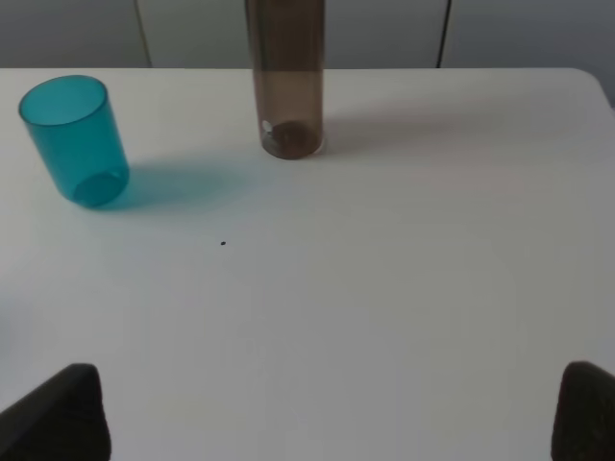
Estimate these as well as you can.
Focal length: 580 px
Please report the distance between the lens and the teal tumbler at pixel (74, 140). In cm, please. 48.4
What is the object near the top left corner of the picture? A teal see-through cup
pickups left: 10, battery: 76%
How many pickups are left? There are 10 pickups left.
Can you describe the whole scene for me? A pale, smooth tabletop fills most of the view, with a teal see-through cup and a tall brown see-through container standing toward the back. Two dark gripper tips poke in at the lower left and lower right corners, and there is a small dark speck on the table.
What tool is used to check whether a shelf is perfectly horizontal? A spirit level
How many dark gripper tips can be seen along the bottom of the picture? There are two dark gripper tips.
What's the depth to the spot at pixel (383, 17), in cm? 80.5
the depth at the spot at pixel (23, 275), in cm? 48.0
